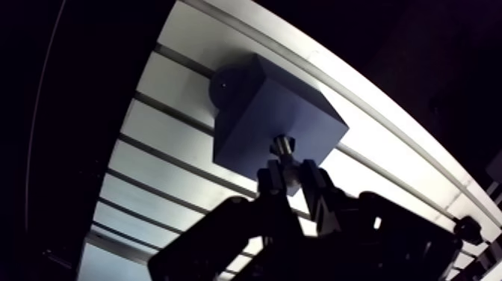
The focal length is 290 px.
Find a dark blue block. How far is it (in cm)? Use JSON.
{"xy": [270, 105], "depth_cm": 18.9}
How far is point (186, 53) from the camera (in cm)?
23.5
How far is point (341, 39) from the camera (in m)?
0.238
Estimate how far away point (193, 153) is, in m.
0.288
